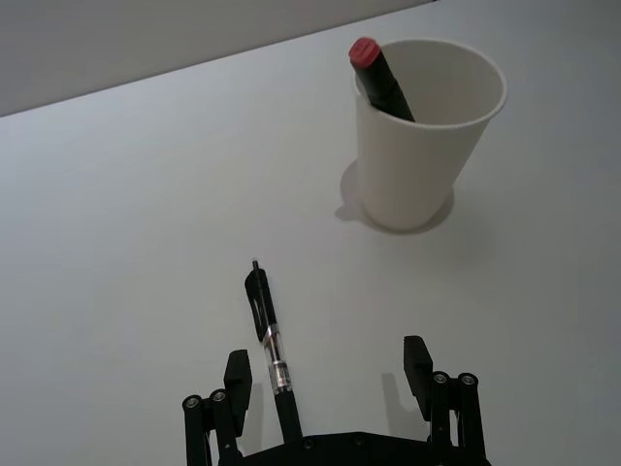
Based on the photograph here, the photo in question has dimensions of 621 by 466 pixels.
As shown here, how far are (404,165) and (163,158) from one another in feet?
0.78

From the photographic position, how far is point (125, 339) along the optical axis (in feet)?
0.96

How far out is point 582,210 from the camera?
1.206 feet

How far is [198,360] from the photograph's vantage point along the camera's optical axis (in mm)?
286

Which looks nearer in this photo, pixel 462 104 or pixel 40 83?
pixel 462 104

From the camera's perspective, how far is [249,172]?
1.209ft

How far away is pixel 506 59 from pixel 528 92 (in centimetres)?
6.2

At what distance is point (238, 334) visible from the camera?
0.974 ft

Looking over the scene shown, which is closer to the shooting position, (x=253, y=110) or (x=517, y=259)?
(x=517, y=259)

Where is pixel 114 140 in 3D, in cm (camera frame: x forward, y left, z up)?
(37.7, 19.3, 9.4)

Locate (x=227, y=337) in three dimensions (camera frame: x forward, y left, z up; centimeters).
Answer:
(29.6, 6.4, -7.9)

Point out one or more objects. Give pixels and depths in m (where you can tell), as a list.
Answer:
- pen holder (423, 146): 0.237 m
- black click pen (266, 335): 0.287 m
- red cap (365, 52)

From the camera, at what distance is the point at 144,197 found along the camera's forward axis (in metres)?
0.35

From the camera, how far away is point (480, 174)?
1.236 ft

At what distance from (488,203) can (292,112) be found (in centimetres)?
22.0

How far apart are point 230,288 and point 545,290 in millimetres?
266

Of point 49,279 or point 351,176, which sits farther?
point 351,176

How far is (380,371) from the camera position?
0.918 feet
